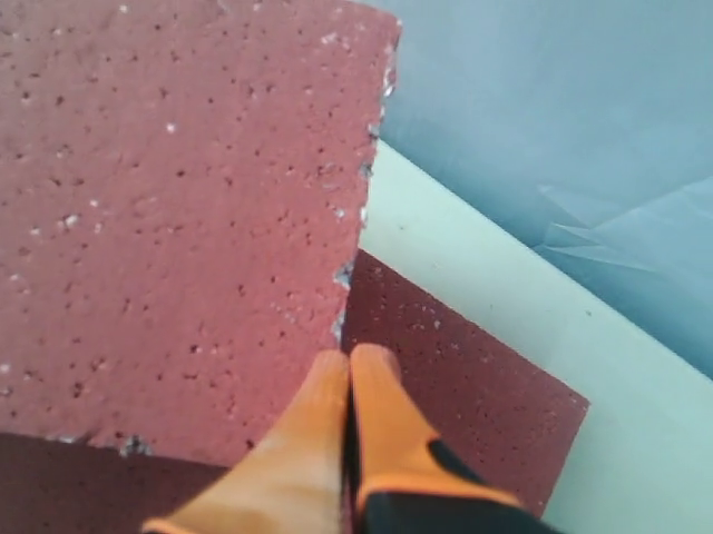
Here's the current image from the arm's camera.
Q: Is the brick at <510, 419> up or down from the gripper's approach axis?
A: down
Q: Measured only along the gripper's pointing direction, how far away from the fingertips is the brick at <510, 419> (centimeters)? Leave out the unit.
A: 11.1
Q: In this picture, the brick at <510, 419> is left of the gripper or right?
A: right
